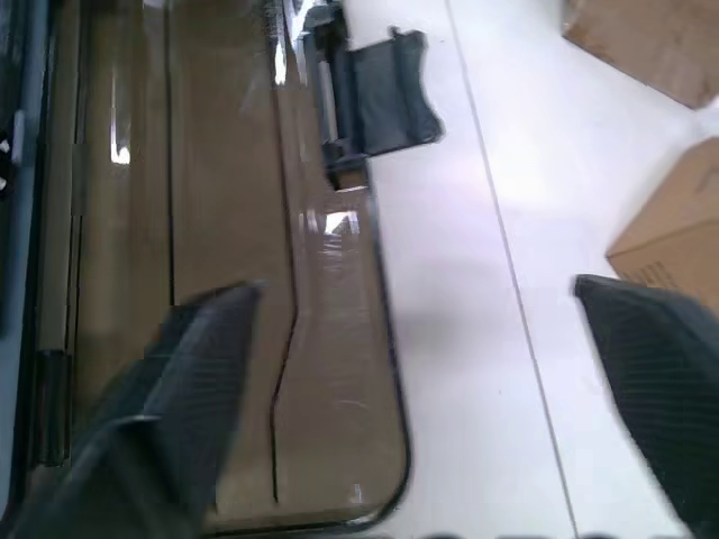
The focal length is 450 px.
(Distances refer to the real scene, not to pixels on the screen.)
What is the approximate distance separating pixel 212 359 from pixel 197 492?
0.79 inches

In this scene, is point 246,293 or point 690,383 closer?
point 690,383

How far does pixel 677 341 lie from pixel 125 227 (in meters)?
0.150

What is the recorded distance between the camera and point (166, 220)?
14.9 centimetres

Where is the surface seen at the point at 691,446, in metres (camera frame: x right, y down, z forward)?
(0.050, 0.027, 0.065)

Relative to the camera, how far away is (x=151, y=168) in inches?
6.05

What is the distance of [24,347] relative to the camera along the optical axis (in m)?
0.120

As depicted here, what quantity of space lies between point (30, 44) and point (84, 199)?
5.7 cm

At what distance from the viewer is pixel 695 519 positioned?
0.066m

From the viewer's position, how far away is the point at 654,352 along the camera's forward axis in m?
0.073

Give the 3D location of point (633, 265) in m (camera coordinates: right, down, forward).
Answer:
(0.161, -0.002, 0.253)

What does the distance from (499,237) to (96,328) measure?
0.667ft

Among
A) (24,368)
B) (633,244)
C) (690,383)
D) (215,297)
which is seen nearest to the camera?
(690,383)

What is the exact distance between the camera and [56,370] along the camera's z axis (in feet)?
0.412

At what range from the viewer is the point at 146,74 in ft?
0.536

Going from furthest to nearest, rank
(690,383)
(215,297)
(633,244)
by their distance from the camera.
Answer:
(633,244), (215,297), (690,383)

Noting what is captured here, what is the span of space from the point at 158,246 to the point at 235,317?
0.247 ft

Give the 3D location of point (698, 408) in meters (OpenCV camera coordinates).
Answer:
(0.050, 0.020, 0.064)

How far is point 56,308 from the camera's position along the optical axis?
0.130 metres

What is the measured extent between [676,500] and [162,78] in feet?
0.619

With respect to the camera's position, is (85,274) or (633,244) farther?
(633,244)

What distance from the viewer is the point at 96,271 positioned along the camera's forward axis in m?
0.139

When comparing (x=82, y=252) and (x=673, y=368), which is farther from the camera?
(x=82, y=252)
